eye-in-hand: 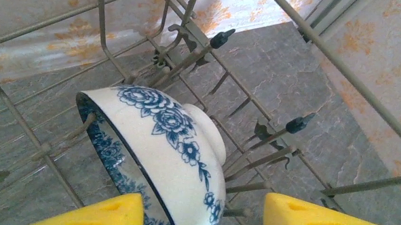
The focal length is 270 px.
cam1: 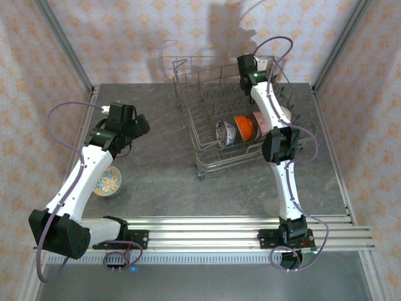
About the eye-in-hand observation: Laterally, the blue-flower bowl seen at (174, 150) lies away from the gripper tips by 0.013 m to the left.
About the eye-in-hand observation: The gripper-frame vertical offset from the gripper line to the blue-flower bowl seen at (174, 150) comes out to 0.007 m up.
